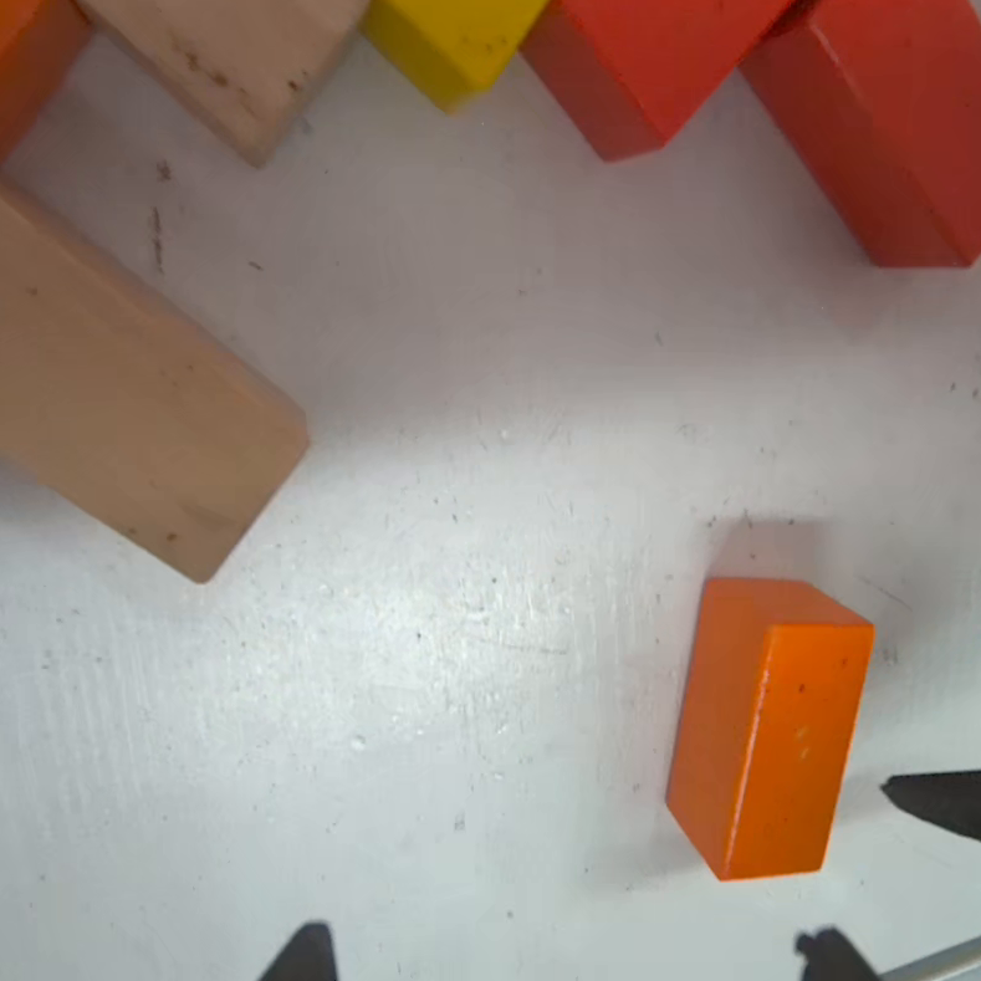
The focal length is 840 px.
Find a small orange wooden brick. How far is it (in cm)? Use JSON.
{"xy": [782, 642], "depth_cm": 17.9}
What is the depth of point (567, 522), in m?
0.186
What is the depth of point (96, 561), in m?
0.157
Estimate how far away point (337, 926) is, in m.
0.192
